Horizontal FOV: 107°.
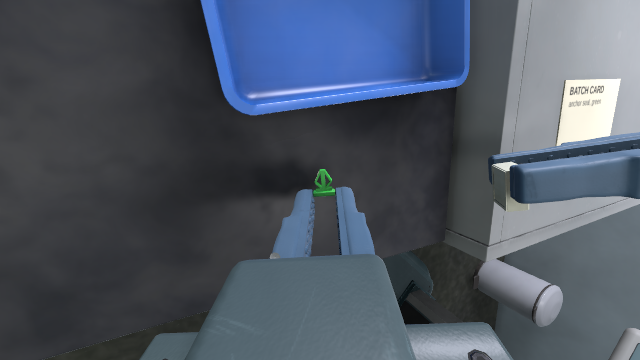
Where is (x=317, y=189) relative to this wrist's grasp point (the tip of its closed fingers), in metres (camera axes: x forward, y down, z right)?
(-0.007, -0.007, -0.005)

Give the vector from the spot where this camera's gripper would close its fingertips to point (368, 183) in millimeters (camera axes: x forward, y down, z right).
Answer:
(46, -10, 40)

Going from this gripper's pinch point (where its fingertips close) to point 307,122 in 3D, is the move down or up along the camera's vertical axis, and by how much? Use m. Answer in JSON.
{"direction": "up", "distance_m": 0.057}

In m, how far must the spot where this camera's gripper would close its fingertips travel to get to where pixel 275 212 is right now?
0.04

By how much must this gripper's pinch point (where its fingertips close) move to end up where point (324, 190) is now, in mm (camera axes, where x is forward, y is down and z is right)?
(-7, -6, -1)

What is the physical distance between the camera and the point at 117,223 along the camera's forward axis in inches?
5.72

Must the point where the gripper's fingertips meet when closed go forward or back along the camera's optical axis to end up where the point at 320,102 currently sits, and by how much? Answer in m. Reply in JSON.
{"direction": "back", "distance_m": 0.022}

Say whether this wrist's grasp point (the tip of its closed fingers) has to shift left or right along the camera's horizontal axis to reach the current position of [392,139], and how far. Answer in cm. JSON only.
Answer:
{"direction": "right", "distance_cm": 6.2}

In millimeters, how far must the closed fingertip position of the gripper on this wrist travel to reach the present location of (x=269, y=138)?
59

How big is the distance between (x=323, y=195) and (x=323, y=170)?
0.02 meters

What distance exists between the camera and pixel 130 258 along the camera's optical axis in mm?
151

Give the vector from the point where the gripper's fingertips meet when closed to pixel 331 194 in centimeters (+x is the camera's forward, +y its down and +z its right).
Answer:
(-0.9, -0.4, 0.4)

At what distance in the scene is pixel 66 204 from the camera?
0.441 ft

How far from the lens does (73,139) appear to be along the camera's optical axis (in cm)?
13.1

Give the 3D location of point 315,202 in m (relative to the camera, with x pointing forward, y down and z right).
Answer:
(0.196, 0.018, -0.004)

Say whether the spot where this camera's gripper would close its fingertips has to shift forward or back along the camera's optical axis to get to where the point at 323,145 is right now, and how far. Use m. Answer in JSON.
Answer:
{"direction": "forward", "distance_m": 0.022}

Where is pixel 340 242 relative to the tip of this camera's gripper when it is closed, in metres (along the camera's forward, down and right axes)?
(-0.061, 0.014, 0.006)

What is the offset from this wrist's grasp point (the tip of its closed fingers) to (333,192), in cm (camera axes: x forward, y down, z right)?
(-0.9, -0.5, 0.5)
